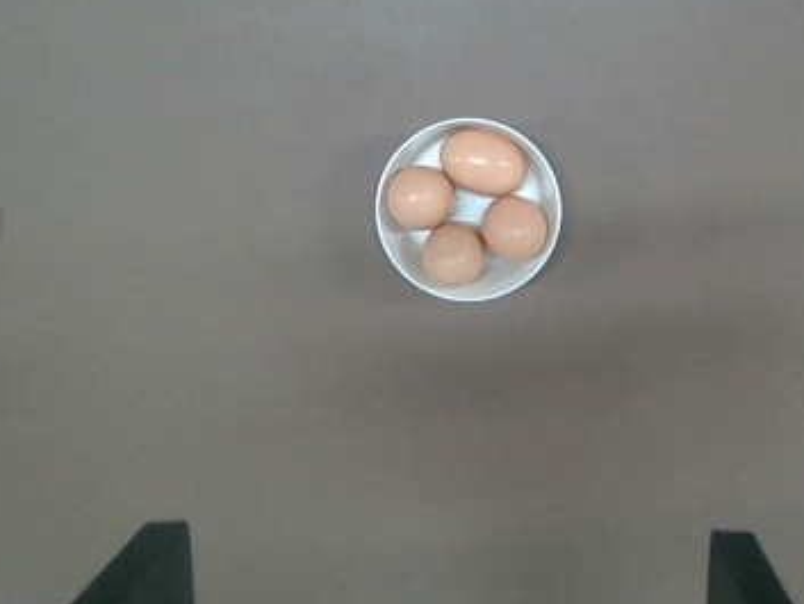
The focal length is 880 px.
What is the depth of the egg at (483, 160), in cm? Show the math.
Physical size ≈ 5.4 cm
Edge pixels: (443, 151), (525, 171)
Size in pixels = √((525 − 443)² + (171 − 151)²) = 84 px
Distance from the camera = focal length × physical size ÷ size in pixels = 880 × 5.4 ÷ 84 = 56.6 cm
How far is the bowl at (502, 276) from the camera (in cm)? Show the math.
Physical size ≈ 12.0 cm
Edge pixels: (376, 209), (561, 209)
Size in pixels = 561 − 376 = 185 px
Distance from the camera = focal length × physical size ÷ size in pixels = 880 × 12.0 ÷ 185 = 57.1 cm
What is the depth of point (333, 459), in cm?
64.7
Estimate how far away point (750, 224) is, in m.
0.62
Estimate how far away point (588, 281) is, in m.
0.62
